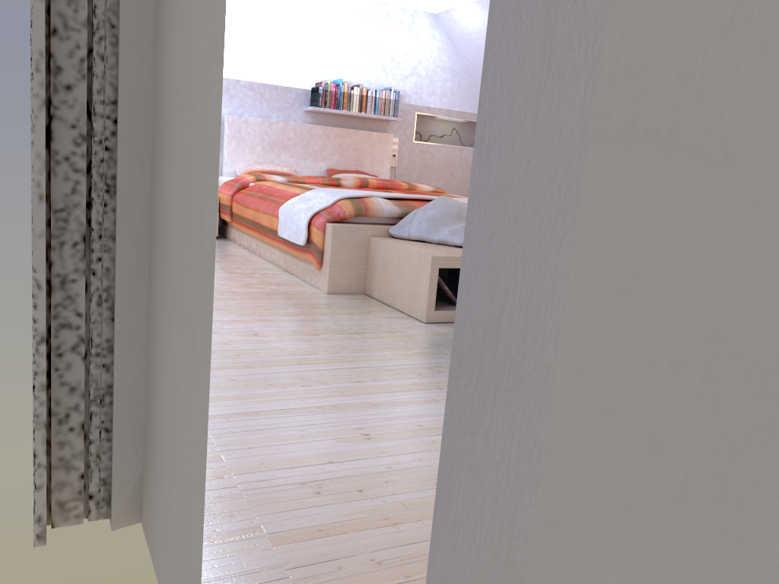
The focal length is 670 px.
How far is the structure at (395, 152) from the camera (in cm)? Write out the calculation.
Edges: (396, 137), (393, 167)
True size ≈ 30.0 cm
Apparent size = √((396 − 393)² + (167 − 137)²) = 30 px
Depth = focal length × true size / apparent size = 670 × 30.0 / 30 = 670.0 cm
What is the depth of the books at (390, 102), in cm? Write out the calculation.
Edges: (390, 87), (388, 116)
True size ≈ 28.6 cm
Apparent size = √((390 − 388)² + (116 − 87)²) = 29 px
Depth = focal length × true size / apparent size = 670 × 28.6 / 29 = 660.8 cm
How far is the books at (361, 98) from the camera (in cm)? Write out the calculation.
Edges: (360, 84), (357, 112)
True size ≈ 26.4 cm
Apparent size = √((360 − 357)² + (112 − 84)²) = 28 px
Depth = focal length × true size / apparent size = 670 × 26.4 / 28 = 631.7 cm
